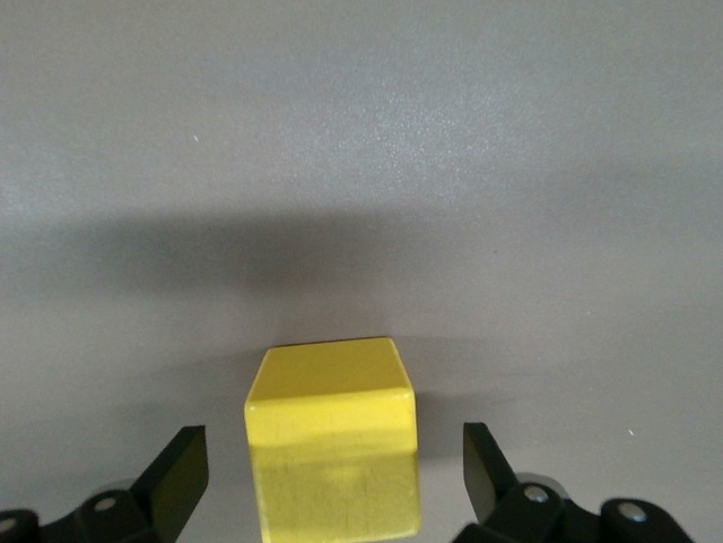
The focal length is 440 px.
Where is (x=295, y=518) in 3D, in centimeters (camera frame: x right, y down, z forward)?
(-2.0, 7.2, 12.7)

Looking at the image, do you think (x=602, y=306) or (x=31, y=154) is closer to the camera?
(x=31, y=154)

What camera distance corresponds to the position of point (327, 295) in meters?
0.166

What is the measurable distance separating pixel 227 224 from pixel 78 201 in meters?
0.053

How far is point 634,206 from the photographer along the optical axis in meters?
0.167

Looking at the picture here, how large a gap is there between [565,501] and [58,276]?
178 mm

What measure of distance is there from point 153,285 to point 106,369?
3.8 centimetres

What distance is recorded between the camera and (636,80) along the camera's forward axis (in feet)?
0.519

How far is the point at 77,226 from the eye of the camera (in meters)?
0.156

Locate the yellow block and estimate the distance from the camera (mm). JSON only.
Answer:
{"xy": [330, 451], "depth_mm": 125}

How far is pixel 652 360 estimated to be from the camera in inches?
7.03

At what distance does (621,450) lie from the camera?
0.608 feet

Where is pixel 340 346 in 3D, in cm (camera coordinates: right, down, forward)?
(-0.9, 2.8, 16.4)

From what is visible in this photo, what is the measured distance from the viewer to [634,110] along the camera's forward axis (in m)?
0.160

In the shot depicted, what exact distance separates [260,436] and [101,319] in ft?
0.277

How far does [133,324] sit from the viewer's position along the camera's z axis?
16.4 cm

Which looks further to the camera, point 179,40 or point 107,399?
point 107,399
